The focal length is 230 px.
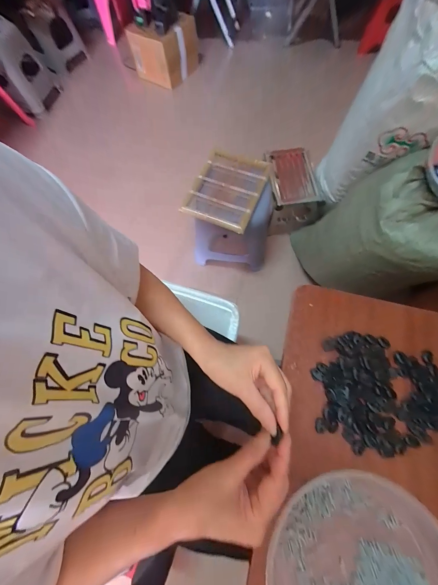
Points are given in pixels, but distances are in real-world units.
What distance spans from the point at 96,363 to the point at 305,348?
12.76 inches

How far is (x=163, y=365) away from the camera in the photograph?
31.5 cm

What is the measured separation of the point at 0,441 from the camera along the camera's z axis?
0.474ft

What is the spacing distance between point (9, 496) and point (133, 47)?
221.1cm

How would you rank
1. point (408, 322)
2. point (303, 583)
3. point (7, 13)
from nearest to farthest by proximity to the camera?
point (303, 583) < point (408, 322) < point (7, 13)

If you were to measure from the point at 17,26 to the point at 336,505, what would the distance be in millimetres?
2459

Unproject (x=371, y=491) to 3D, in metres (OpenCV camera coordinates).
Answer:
(0.211, 0.276, 0.319)

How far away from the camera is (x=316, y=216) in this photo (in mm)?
945

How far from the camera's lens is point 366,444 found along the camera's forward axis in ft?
1.11

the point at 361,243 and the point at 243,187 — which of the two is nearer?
the point at 361,243

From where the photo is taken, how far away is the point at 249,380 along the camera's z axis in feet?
0.87

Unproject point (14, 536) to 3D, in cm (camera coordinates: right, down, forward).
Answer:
(-14.6, 17.4, 16.5)

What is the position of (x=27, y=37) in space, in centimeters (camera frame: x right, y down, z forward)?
(-114.6, -152.6, 137.7)

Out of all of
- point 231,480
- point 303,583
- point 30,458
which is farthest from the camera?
point 303,583

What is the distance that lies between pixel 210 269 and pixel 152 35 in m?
1.53

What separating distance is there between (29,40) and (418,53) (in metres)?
2.01

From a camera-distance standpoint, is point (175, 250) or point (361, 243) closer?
point (361, 243)

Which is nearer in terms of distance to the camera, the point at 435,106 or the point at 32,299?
the point at 32,299

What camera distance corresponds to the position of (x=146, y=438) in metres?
0.29

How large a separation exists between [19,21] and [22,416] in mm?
2307

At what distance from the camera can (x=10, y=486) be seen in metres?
0.15

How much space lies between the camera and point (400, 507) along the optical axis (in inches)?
12.08

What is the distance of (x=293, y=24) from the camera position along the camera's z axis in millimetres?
1622
